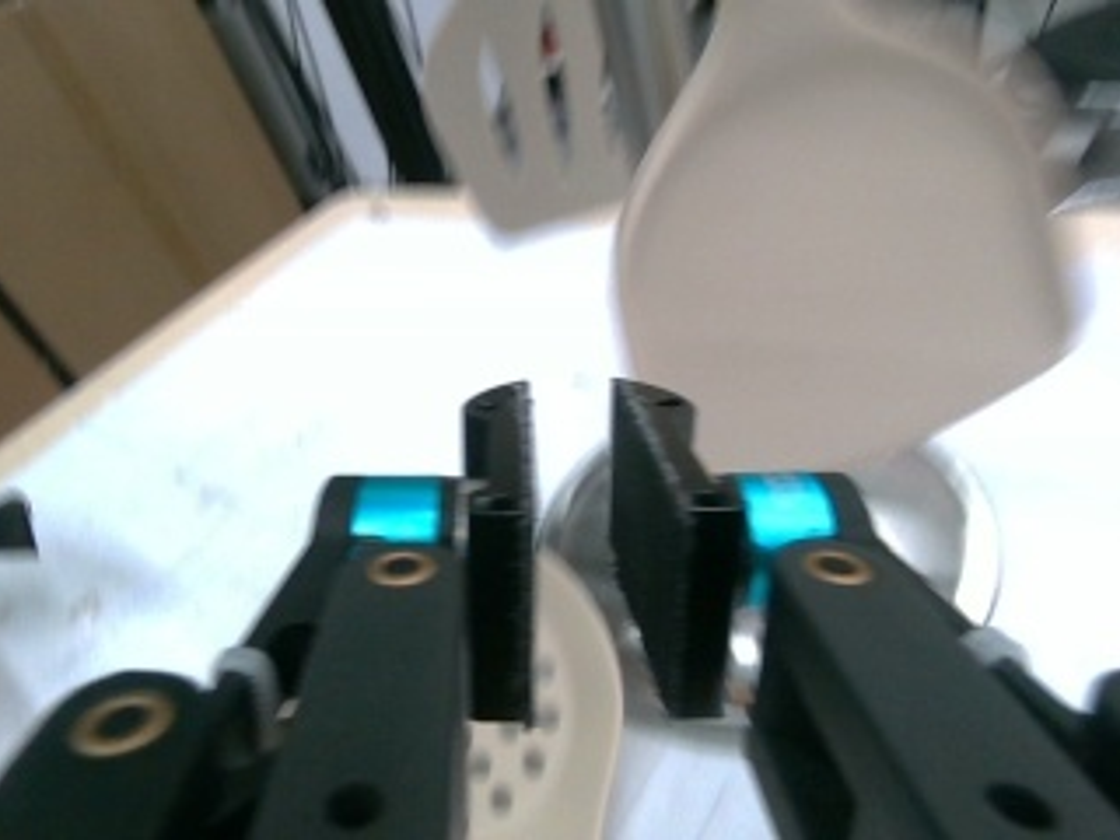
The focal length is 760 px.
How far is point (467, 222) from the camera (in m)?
0.537
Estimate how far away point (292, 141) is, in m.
2.027
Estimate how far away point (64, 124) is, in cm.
166.7
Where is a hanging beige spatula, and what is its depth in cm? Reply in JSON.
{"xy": [834, 264], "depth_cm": 18.1}
